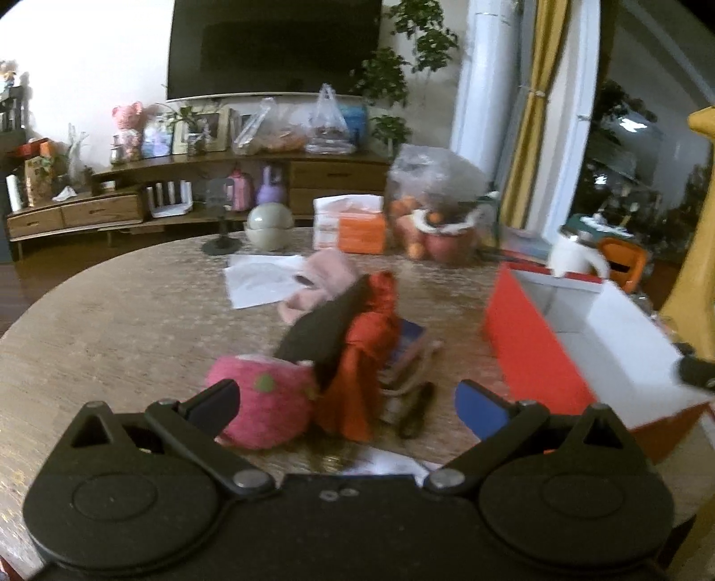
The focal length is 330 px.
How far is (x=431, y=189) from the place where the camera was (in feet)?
1.68

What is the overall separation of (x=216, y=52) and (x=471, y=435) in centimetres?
200.9

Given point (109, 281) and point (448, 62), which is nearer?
point (109, 281)

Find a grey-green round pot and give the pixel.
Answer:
(271, 221)

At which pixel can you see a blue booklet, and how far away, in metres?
(409, 340), 0.350 metres

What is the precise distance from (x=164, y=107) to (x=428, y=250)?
1837mm

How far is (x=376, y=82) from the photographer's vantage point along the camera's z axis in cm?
146.7

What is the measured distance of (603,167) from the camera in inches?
79.03

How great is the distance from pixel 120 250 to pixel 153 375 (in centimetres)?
164.4

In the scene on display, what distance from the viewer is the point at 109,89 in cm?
128.3

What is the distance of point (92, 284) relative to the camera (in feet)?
1.50

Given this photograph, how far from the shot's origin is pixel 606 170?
79.84 inches

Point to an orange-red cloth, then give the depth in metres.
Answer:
(362,362), 0.293 metres

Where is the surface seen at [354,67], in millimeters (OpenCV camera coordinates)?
(13, -1292, 1484)

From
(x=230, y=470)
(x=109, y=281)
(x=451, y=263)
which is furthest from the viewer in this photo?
(x=451, y=263)

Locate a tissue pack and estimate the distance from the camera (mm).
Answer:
[358,224], 587 mm

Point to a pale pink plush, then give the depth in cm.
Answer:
(322,277), 40.7 cm

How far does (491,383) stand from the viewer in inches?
14.33

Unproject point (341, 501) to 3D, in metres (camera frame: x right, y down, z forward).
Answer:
(-0.002, 0.037, 0.055)

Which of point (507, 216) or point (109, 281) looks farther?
point (507, 216)

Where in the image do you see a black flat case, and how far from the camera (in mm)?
[322,331], 322 mm

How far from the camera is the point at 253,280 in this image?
48.8cm

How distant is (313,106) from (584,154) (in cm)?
151.6
